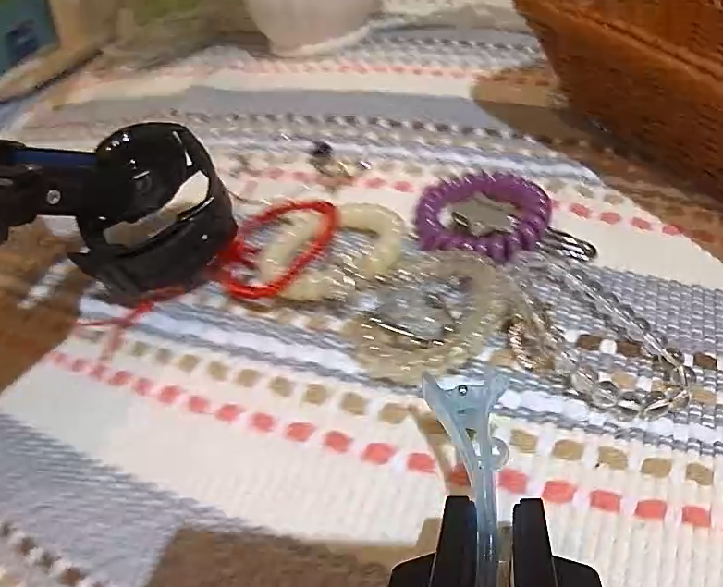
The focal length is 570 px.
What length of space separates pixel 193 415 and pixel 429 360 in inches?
3.06

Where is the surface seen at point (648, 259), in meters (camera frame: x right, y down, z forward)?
(0.105, -0.015, 0.192)

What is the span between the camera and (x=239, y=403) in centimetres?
17.5

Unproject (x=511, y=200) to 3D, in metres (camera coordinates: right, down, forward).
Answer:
(0.056, -0.036, 0.211)

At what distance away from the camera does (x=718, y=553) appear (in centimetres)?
11.2

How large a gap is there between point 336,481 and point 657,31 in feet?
1.03

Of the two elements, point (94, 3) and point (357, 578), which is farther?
point (94, 3)

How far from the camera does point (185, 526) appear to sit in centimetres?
14.8

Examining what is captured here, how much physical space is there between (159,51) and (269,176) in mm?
263

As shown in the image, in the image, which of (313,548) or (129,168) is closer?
(313,548)

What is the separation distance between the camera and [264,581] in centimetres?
13.3

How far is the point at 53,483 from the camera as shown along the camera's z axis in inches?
6.52

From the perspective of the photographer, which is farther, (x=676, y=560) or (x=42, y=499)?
(x=42, y=499)

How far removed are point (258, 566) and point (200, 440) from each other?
4.6 cm

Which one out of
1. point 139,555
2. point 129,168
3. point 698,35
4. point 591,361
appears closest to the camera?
point 139,555

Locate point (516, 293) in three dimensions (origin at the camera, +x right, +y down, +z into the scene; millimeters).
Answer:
(52, 0, 188)

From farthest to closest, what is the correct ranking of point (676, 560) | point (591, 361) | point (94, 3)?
1. point (94, 3)
2. point (591, 361)
3. point (676, 560)

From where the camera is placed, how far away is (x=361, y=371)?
0.18m

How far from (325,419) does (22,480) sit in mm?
115

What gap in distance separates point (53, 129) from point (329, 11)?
0.760 ft

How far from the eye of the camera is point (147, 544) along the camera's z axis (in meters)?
0.15

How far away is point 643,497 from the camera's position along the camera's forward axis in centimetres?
12.8

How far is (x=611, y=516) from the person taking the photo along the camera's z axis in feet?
0.42
